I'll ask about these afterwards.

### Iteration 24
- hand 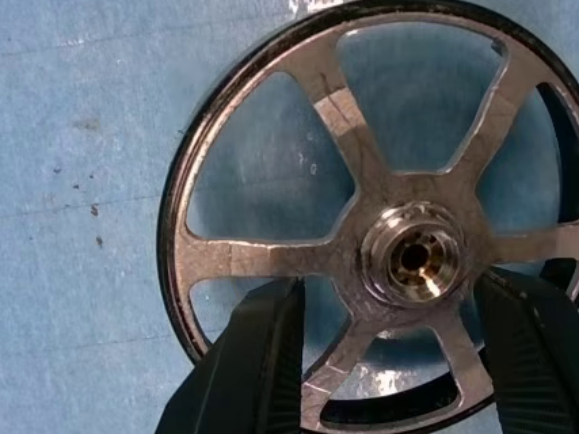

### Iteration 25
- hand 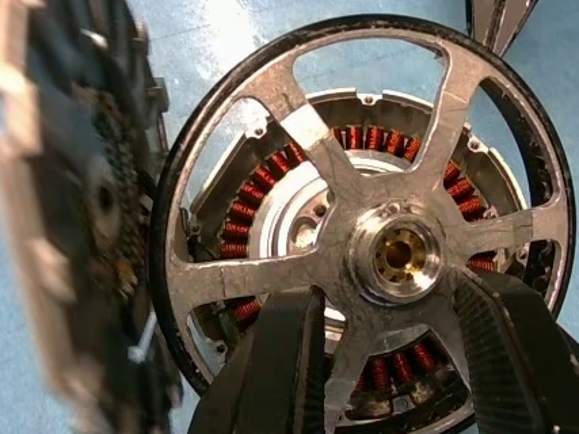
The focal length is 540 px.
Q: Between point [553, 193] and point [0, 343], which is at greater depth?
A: Point [0, 343]
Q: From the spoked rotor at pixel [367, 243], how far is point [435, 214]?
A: 0.015 meters
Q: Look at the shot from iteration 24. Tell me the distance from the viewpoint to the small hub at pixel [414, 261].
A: 0.100 meters
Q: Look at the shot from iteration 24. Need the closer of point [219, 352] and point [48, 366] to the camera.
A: Point [219, 352]
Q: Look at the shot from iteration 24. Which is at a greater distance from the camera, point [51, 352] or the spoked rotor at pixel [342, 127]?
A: Point [51, 352]
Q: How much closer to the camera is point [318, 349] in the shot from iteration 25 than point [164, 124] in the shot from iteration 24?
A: 0.036 meters
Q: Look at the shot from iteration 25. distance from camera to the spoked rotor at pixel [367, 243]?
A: 0.091 meters
